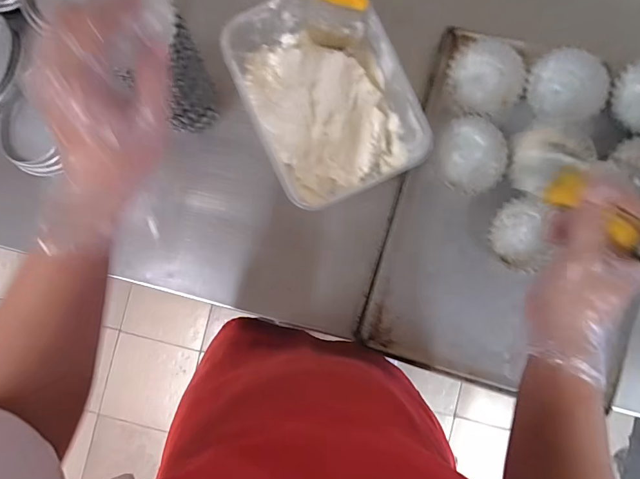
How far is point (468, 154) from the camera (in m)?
0.516
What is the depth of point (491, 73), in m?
0.530
